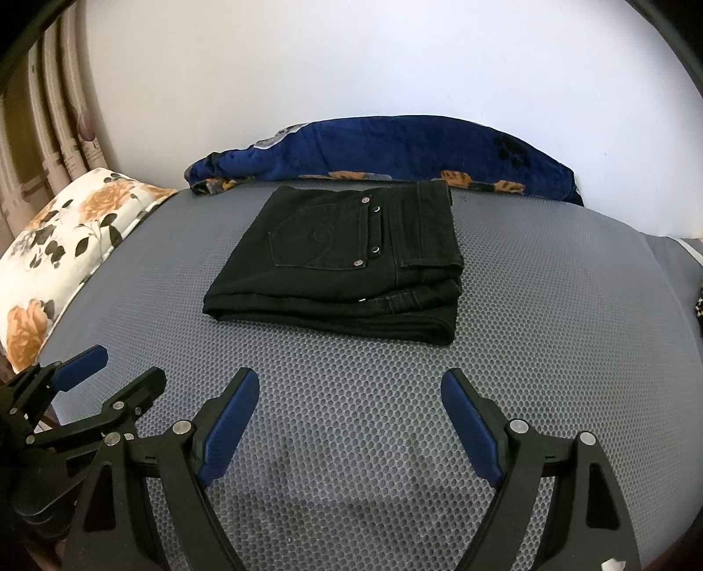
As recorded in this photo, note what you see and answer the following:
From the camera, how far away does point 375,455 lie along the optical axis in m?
0.167

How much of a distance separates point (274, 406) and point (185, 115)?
29.14 inches

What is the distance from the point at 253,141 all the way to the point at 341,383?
0.577 m

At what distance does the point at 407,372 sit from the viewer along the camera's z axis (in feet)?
0.688

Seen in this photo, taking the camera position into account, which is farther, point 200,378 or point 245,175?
point 245,175

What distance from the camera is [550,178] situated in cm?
34.1

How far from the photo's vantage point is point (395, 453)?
16.6 centimetres

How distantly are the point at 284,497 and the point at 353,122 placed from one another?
19.99 inches

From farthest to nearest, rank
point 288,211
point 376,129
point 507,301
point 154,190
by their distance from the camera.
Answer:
point 154,190 > point 376,129 > point 288,211 > point 507,301

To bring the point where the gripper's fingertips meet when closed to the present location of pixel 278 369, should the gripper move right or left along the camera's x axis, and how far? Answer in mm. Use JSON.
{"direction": "left", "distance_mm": 63}

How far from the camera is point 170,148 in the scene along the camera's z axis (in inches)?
22.54

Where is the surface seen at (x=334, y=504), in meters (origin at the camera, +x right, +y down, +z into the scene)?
(-0.011, 0.141, 0.146)

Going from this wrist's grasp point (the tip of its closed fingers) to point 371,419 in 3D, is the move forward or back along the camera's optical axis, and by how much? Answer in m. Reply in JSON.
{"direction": "forward", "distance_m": 0.057}

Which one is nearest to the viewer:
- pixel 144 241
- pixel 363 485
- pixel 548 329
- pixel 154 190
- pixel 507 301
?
pixel 363 485

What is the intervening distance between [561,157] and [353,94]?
16.93 inches

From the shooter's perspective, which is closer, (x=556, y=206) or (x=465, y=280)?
(x=465, y=280)

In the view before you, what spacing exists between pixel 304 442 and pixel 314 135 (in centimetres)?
45.4

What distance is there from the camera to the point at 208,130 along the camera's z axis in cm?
52.1

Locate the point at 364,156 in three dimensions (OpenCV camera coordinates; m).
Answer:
(0.023, -0.234, 0.406)

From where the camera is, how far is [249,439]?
0.598 feet

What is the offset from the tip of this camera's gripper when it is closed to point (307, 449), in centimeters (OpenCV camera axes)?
(-3.2, 7.4, 4.5)

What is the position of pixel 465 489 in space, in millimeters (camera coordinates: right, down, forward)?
(80, 131, 140)

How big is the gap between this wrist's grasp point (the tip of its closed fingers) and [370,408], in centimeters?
8.1

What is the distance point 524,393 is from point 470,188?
346 millimetres

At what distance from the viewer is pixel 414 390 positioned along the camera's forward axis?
0.652ft

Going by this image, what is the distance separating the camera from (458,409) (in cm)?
9.4
